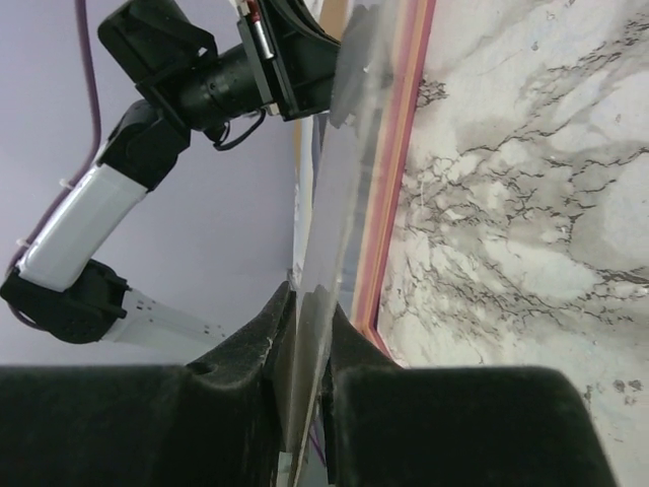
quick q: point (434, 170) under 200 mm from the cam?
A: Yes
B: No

B

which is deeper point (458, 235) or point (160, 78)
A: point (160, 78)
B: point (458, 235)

A

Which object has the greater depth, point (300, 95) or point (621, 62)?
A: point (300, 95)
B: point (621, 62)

A

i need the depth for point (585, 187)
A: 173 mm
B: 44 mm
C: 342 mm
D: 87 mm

A

